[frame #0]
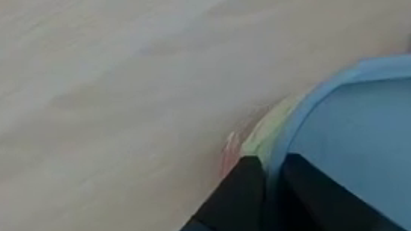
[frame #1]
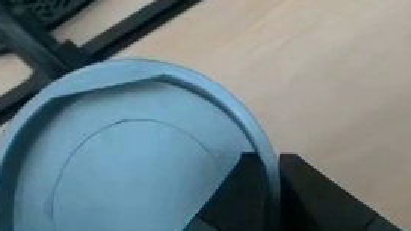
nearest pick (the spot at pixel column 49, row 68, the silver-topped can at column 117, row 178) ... The silver-topped can at column 117, row 178.
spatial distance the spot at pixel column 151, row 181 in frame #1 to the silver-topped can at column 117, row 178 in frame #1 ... 0.008 metres.
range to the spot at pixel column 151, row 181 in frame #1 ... 0.113 metres.
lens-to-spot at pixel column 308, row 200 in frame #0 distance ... 0.082 metres.
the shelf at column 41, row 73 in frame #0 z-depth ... 0.193 metres.
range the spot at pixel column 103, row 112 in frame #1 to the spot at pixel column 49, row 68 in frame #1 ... 0.105 metres.
